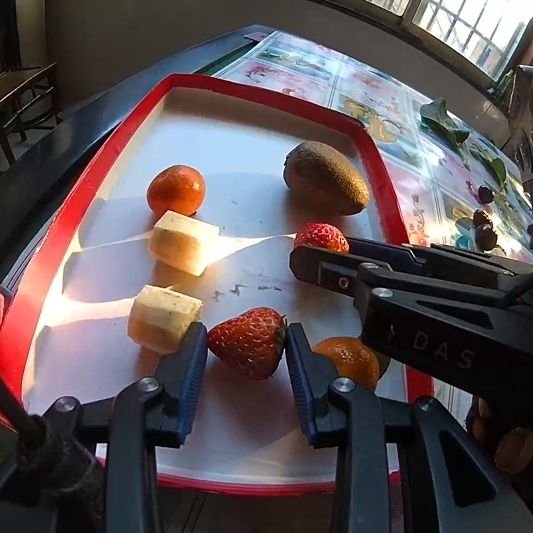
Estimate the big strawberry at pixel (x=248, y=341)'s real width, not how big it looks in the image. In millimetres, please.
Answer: roughly 25 mm
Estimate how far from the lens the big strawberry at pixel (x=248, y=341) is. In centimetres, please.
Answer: roughly 10.0 cm
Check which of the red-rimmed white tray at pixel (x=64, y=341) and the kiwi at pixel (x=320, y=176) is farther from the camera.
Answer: the kiwi
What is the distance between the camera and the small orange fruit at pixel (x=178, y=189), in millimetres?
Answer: roughly 145 mm
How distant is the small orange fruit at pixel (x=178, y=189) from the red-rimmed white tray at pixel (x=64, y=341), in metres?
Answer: roughly 0.098 m
